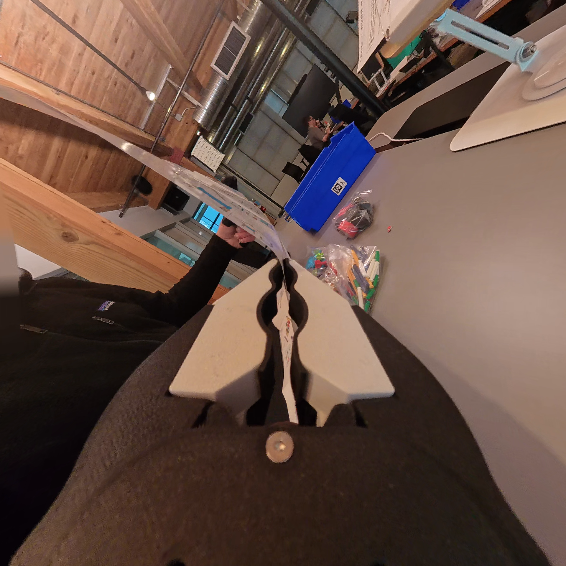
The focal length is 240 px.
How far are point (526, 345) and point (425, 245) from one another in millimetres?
166

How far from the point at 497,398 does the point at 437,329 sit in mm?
74

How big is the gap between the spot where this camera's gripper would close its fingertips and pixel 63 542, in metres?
0.133

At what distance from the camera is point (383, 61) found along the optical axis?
264.4 centimetres

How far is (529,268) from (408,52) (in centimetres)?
333.4

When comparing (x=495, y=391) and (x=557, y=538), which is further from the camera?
(x=495, y=391)

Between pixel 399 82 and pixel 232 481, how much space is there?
3121 mm

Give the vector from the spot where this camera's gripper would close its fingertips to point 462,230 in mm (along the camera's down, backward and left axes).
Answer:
(-45, -116, -202)

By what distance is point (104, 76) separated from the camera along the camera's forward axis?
2865mm

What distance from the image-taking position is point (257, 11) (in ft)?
12.165

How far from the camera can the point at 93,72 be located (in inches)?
106.40

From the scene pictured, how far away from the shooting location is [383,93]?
7.913 ft

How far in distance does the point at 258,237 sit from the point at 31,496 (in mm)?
321

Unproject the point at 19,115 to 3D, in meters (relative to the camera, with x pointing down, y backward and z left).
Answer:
(-1.586, -2.244, 2.489)

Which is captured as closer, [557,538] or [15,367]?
[557,538]

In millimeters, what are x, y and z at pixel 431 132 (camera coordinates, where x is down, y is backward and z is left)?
(-296, -468, -293)

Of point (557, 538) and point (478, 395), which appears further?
point (478, 395)

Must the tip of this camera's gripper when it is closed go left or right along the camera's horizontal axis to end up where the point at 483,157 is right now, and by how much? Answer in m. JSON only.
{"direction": "right", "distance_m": 0.253}

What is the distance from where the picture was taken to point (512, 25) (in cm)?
160.8

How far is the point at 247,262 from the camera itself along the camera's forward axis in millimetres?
2644

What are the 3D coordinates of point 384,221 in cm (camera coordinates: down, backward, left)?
(-11.0, -42.3, -18.1)

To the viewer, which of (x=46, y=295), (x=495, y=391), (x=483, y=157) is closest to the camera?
(x=495, y=391)

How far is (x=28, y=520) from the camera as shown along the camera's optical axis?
8.32 inches

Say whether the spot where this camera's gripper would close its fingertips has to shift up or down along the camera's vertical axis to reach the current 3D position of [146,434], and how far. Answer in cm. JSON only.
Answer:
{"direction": "down", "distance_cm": 5.0}

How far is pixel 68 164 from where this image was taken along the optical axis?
3.124 m

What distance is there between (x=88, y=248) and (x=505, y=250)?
1061mm

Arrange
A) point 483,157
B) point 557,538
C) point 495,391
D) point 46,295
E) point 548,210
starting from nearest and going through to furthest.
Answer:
1. point 557,538
2. point 495,391
3. point 548,210
4. point 483,157
5. point 46,295
